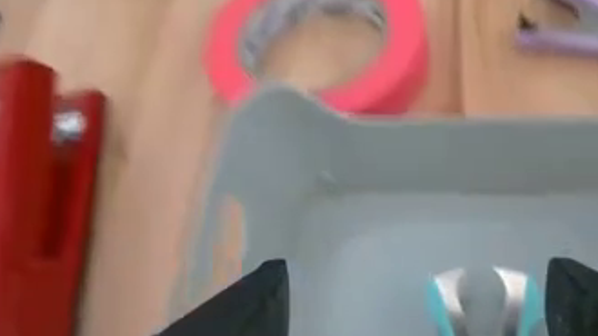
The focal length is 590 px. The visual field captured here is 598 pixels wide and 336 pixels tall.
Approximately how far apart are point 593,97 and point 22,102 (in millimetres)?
274

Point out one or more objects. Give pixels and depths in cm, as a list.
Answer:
- teal staple remover (484, 333): 23.1 cm

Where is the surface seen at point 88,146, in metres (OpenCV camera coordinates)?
(-0.110, -0.011, 0.328)

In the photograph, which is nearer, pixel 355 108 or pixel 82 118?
pixel 355 108

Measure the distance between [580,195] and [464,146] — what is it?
0.06 meters

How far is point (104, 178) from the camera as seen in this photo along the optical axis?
331mm

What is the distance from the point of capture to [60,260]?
0.941 ft

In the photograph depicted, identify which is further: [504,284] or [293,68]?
[293,68]

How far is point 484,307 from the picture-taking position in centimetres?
23.7

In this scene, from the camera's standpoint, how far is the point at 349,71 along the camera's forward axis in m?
0.32

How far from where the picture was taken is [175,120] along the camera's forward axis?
13.34 inches

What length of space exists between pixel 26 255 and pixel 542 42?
10.45 inches

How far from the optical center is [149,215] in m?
0.31

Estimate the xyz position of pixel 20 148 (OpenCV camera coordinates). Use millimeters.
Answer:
(-126, -9, 286)

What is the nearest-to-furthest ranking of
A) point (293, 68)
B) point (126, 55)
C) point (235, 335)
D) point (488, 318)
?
point (235, 335)
point (488, 318)
point (293, 68)
point (126, 55)

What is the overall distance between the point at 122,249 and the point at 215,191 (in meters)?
0.11

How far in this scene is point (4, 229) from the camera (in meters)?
0.27

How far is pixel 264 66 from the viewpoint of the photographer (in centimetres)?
34.0
